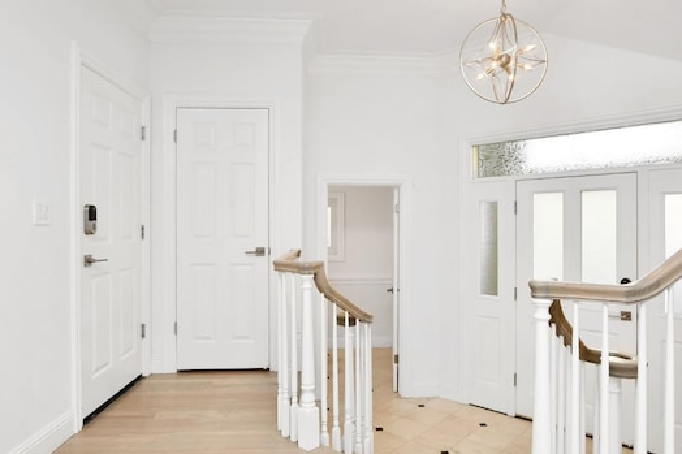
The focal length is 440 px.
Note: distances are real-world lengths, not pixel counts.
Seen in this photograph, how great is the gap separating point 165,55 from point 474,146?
9.02 feet

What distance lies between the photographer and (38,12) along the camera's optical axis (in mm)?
2184

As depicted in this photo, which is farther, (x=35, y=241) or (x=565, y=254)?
(x=565, y=254)

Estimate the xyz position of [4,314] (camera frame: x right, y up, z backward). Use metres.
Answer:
(-1.43, -0.37, -2.01)

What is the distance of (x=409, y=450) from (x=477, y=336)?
1.23 m

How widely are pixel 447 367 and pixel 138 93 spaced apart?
11.7 feet

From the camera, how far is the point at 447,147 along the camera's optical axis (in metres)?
4.23

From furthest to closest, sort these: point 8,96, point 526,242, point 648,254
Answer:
1. point 526,242
2. point 648,254
3. point 8,96

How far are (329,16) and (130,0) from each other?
1.37 m

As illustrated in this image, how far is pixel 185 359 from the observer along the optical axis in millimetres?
3429

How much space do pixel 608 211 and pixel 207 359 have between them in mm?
3326

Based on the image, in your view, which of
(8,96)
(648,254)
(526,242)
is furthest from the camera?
(526,242)

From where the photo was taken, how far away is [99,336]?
278 centimetres

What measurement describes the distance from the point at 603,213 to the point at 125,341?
3663 mm

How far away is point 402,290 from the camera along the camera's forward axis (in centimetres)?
435

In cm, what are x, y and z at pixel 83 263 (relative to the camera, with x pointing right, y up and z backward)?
(-144, -20, -260)

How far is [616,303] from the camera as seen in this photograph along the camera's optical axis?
1.34 m

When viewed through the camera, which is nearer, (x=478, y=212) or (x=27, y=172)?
(x=27, y=172)

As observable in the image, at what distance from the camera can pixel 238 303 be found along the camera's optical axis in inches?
135

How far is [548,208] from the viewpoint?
372cm

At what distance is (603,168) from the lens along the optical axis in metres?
3.39

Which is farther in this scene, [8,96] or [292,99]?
[292,99]

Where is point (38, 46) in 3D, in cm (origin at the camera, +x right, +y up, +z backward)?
(-144, 87, -219)
